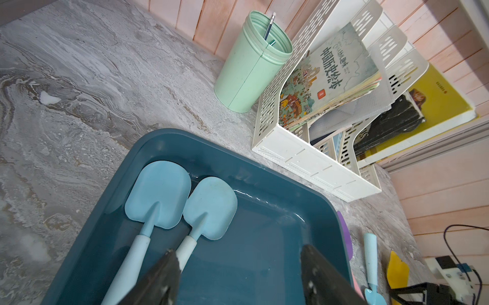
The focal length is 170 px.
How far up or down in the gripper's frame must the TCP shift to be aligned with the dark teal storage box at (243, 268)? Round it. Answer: The gripper should go 17 centimetres down.
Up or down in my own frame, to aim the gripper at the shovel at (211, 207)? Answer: Shift down.
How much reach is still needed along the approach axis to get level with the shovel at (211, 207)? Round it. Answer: Estimated 14 centimetres.
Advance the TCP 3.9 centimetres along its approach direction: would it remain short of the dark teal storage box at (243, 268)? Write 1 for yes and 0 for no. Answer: 1
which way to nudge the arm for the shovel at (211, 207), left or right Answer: I'm going with left.
